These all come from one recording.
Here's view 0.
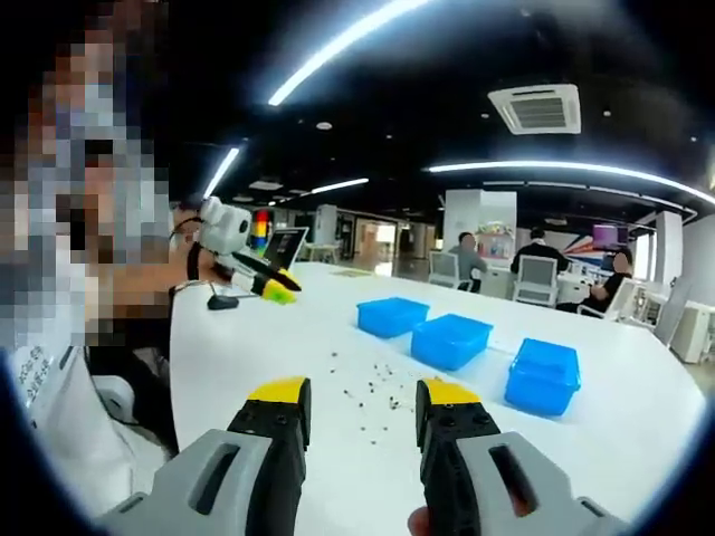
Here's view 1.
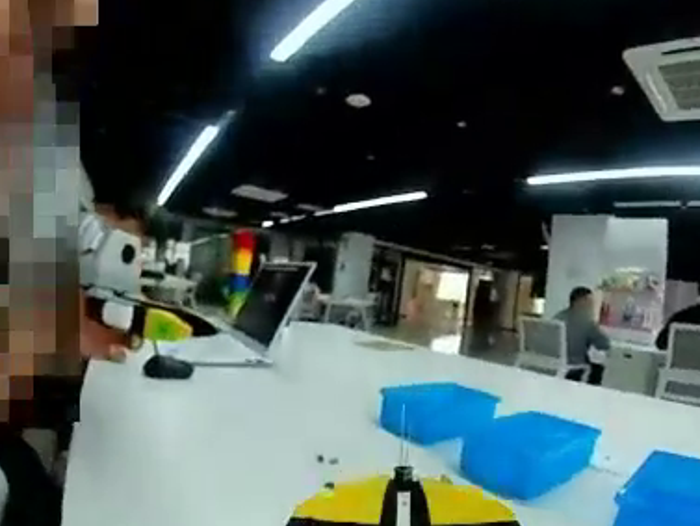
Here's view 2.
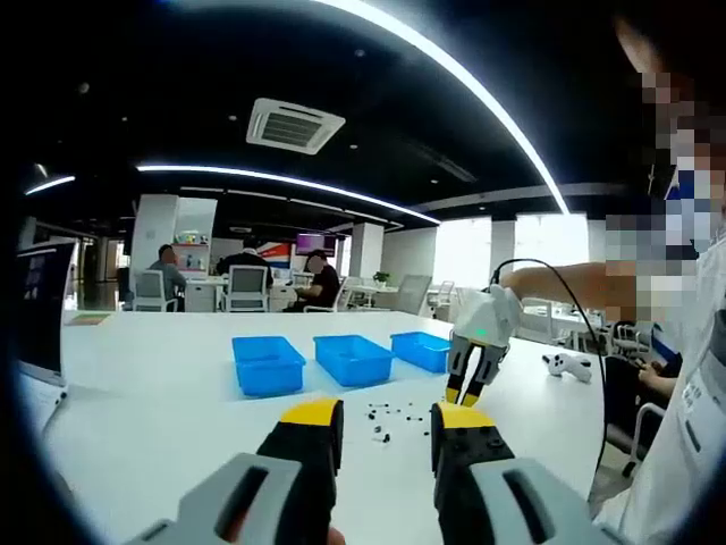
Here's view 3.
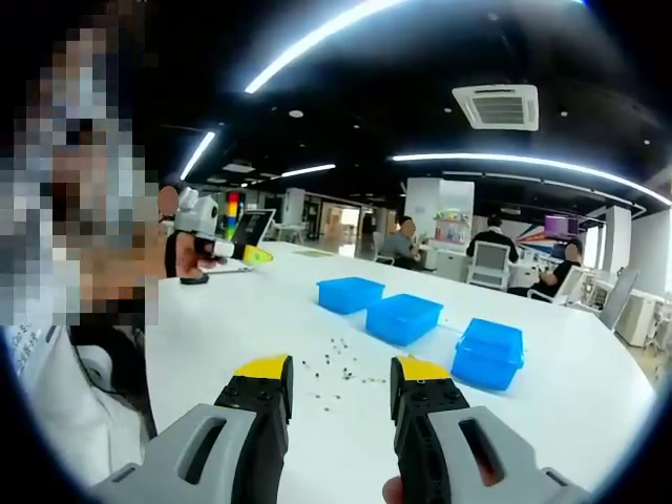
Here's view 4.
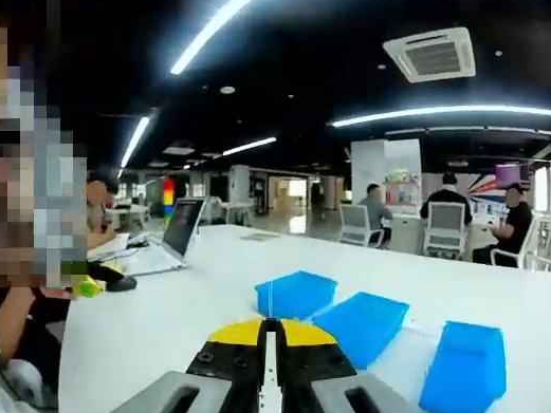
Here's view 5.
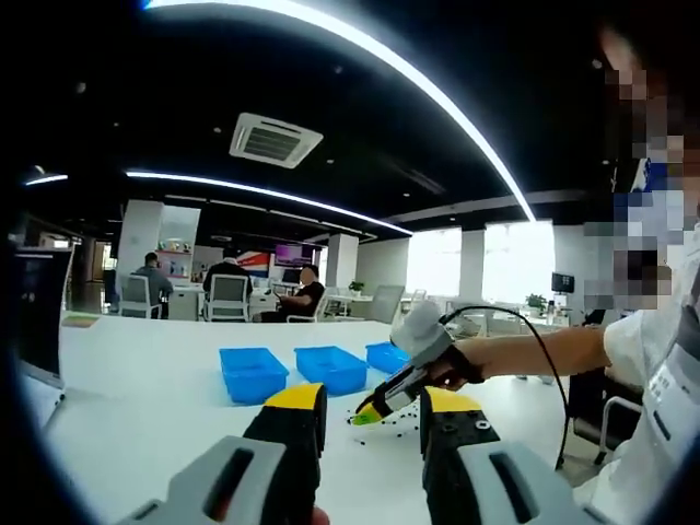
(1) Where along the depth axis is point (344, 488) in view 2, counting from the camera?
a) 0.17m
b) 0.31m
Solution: a
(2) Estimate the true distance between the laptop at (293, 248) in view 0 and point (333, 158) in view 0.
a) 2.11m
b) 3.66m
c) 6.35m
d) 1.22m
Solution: b
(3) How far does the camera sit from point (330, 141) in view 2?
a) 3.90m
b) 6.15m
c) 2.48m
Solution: c
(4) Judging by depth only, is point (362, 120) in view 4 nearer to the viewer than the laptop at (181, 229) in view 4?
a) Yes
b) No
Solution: b
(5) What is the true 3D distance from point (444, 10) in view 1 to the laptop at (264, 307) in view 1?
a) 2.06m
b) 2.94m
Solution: a
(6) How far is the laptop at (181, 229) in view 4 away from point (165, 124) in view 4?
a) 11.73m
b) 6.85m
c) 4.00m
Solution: c
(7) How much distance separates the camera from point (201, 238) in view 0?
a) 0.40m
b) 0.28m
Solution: b
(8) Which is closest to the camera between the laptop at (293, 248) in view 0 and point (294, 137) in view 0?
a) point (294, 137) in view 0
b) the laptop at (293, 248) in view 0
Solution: b
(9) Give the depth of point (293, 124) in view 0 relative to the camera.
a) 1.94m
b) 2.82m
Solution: b
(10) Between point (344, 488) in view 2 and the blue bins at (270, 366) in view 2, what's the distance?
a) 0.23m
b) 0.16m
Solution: a
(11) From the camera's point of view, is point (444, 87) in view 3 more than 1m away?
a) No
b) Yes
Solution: b
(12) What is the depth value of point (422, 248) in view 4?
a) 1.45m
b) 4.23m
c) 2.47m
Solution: c
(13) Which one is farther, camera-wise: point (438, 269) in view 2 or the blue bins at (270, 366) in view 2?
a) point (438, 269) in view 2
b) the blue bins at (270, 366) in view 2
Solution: a
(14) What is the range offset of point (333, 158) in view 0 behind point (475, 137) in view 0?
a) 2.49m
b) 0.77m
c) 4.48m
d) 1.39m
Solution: d
